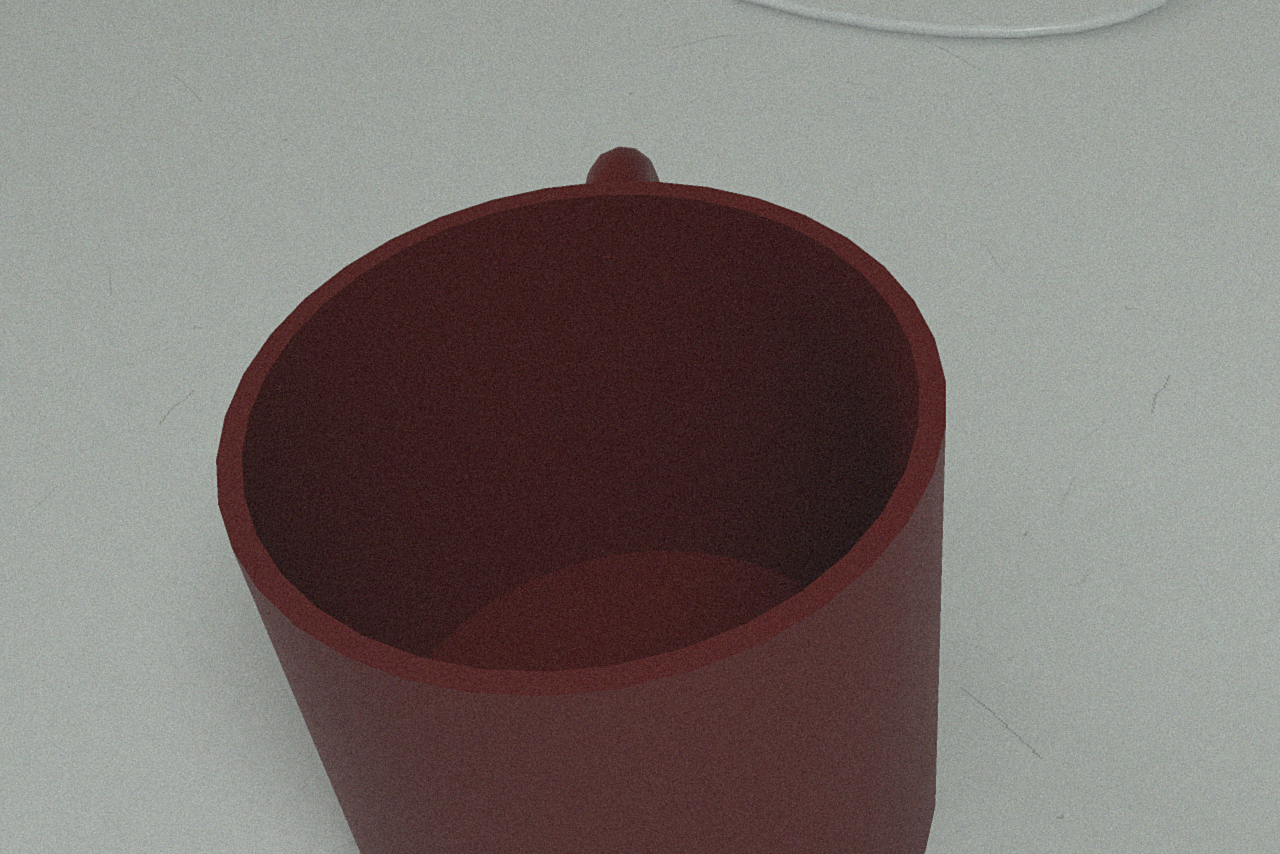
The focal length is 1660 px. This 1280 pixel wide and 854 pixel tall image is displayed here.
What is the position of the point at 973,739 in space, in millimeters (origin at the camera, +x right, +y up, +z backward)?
(49, -46, -244)

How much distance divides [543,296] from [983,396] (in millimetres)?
98

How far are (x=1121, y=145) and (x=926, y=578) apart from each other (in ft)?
0.603

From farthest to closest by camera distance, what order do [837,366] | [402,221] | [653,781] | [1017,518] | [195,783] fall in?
[402,221] > [1017,518] > [195,783] > [837,366] > [653,781]

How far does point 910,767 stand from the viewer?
0.682ft

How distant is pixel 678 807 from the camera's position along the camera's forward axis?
179 mm

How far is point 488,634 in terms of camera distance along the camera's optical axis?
0.863 feet

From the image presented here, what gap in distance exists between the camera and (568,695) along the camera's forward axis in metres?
0.164

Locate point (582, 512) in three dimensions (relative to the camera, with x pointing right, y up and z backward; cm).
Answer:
(-0.9, -1.4, -26.4)

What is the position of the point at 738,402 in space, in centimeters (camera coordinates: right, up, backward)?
(1.4, 0.4, -24.2)

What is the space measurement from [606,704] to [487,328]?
8.2 cm

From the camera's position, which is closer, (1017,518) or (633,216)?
(633,216)

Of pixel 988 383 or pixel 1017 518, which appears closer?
pixel 1017 518

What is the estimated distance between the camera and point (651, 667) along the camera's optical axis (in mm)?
165

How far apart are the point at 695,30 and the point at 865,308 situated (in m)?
0.202

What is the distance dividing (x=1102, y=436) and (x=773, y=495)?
68 millimetres

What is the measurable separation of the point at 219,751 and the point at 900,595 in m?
0.125

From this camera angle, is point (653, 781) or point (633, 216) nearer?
point (653, 781)

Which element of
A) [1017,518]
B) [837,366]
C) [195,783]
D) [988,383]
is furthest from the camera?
[988,383]

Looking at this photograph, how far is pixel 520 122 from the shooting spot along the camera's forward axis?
37.3 cm

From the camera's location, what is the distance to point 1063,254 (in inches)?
12.60

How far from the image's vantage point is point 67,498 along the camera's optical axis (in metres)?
0.302

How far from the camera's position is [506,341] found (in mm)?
236
